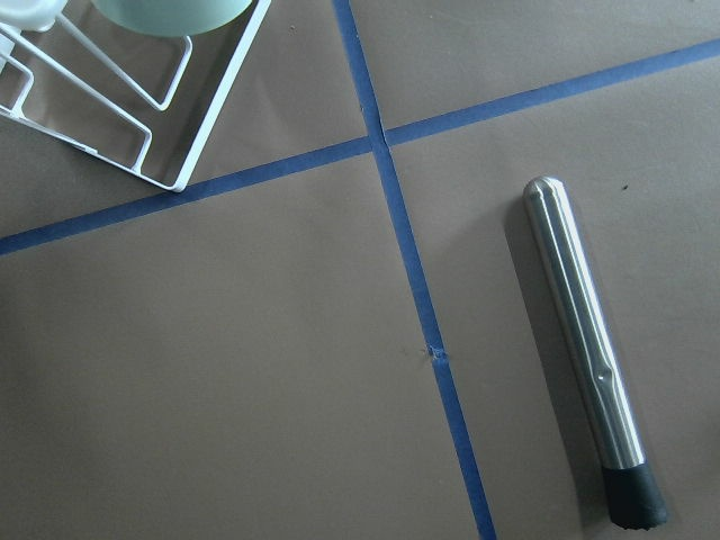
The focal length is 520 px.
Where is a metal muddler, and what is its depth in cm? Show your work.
Pixel: (585, 336)
Endpoints: (571, 360), (613, 347)
Size in the image = sqrt((613 - 571)**2 + (360 - 347)**2) = 44 px
Physical size ~ 2.4 cm
Depth = focal length * physical size / size in the image = 520 * 2.4 / 44 = 28.4 cm
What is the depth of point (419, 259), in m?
0.315
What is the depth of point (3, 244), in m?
0.313
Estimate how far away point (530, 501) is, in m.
0.318
